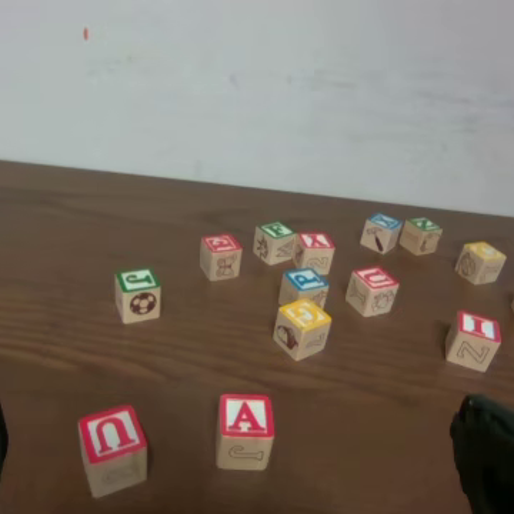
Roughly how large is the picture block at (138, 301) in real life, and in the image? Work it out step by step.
Actual size ≈ 4.1 cm
Edges: (138, 270), (138, 321)
Size in pixels = 321 - 270 = 51 px
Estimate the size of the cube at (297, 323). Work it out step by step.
Actual size ≈ 4.7 cm
Edges: (280, 307), (323, 349)
Size in pixels = sqrt((323 - 280)^2 + (349 - 307)^2) = 60 px
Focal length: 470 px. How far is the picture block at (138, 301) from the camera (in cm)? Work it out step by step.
Depth = focal length * actual size / size in pixels = 470 * 4.1 / 51 = 37.8 cm
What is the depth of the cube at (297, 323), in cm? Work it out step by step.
Depth = focal length * actual size / size in pixels = 470 * 4.7 / 60 = 36.8 cm
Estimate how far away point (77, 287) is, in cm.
40.1
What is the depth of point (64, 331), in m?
0.352
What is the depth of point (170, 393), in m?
0.312
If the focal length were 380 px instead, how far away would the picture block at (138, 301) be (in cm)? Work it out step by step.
Depth = focal length * actual size / size in pixels = 380 * 4.1 / 51 = 30.5 cm
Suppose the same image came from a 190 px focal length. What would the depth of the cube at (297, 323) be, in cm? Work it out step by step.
Depth = focal length * actual size / size in pixels = 190 * 4.7 / 60 = 14.9 cm
